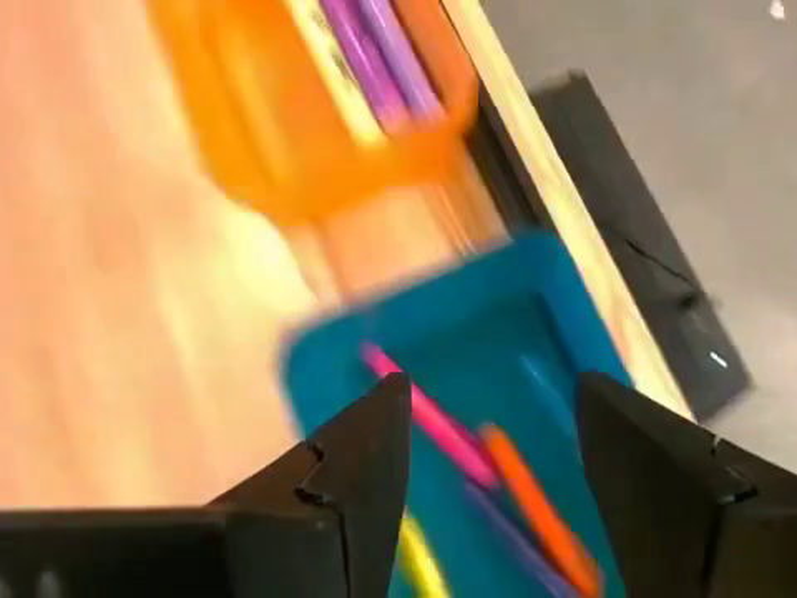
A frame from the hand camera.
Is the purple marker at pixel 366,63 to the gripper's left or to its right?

left

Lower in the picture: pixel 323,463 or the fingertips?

pixel 323,463

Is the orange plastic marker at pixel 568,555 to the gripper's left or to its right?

right

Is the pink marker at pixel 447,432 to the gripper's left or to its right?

left

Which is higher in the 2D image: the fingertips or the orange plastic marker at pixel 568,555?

the fingertips

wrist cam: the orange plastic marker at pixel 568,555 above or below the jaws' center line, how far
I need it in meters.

down: 0.138

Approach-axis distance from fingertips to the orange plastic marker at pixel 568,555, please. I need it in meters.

0.091

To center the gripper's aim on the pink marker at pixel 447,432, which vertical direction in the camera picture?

down

